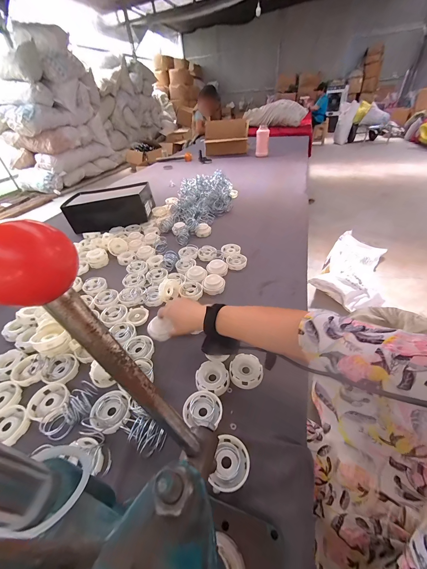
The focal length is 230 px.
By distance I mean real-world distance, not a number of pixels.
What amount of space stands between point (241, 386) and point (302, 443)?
12.7 cm

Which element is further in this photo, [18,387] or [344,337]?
[18,387]

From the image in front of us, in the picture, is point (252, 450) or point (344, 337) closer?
point (344, 337)

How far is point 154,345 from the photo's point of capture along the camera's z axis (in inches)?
20.71

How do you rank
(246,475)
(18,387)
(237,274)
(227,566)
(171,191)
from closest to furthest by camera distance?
(227,566) → (246,475) → (18,387) → (237,274) → (171,191)

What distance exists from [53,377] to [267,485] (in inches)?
18.09

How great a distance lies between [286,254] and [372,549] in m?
0.635

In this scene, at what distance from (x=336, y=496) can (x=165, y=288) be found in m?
0.556

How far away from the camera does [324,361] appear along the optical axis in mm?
285

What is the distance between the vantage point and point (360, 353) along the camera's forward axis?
240 millimetres

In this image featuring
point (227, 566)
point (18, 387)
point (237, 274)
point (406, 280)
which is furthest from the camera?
point (406, 280)

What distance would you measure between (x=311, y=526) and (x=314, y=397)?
159mm

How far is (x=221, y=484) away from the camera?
12.55 inches

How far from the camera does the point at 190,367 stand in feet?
1.557

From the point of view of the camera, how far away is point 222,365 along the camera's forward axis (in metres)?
0.459

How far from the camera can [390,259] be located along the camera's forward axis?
6.175ft

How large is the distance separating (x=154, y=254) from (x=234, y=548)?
0.742m

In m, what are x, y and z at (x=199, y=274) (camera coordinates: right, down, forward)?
(-0.043, -0.029, 0.677)

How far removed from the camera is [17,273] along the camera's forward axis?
3.24 inches

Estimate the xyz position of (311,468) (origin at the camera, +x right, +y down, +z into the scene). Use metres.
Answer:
(0.143, 0.268, 0.333)

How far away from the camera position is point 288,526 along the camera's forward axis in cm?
28.8

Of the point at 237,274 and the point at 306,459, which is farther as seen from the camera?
the point at 237,274

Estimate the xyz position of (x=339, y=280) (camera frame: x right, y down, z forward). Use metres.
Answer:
(0.790, -0.026, 1.439)
